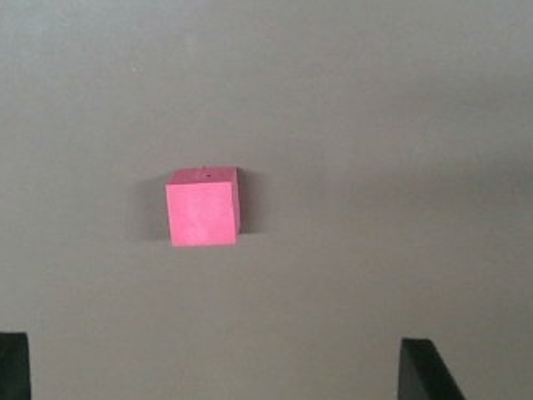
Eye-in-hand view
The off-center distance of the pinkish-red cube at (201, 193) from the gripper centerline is 3.8 cm to the left.
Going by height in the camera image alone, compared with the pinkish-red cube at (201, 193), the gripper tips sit lower.
